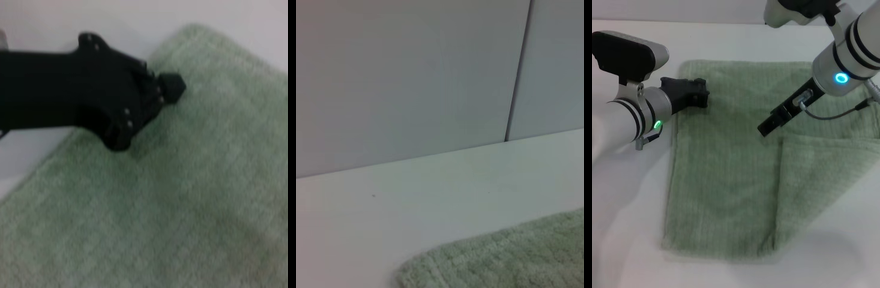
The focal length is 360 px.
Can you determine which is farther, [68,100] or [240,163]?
[240,163]

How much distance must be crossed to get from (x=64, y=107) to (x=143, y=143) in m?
0.08

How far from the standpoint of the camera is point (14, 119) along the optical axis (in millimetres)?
191

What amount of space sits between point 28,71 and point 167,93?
0.10 metres

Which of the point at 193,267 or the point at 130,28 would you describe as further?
the point at 130,28

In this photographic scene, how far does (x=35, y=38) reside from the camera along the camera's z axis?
1.065 feet

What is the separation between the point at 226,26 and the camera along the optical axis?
0.31 metres

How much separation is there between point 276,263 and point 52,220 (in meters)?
0.15

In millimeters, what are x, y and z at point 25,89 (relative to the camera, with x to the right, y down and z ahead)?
(-61, -29, 190)

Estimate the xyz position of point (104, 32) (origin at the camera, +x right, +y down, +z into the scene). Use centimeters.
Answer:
(-3.5, -9.8, 32.2)

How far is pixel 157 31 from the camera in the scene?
318 mm

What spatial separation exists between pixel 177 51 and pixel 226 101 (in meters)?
0.06

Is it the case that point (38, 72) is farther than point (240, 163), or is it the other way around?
point (240, 163)

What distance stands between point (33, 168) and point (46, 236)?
0.05 metres

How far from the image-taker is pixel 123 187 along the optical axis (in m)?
0.26

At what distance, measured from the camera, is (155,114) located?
0.24 m

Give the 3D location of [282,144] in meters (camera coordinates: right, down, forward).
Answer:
(0.098, 0.000, 0.259)

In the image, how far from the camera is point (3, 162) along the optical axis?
0.893ft

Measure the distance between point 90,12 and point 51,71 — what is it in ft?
0.51

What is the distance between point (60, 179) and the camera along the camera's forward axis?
0.26 m

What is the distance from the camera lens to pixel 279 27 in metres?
0.31
